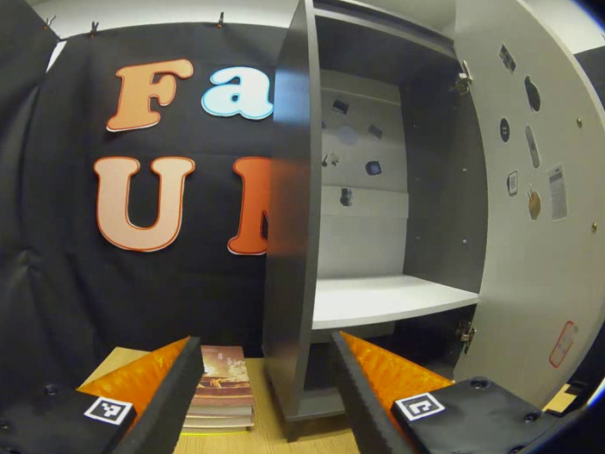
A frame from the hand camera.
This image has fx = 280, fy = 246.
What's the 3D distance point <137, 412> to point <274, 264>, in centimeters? That's roughly 49.0 cm.
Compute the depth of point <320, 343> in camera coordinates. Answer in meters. That's 0.644 m.
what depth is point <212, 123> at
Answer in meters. It's 0.737 m away.
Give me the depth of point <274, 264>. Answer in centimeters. Looks like 55.3 cm.
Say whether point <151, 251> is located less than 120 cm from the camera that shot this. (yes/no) yes
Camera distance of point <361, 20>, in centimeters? Depth: 37.5 cm.
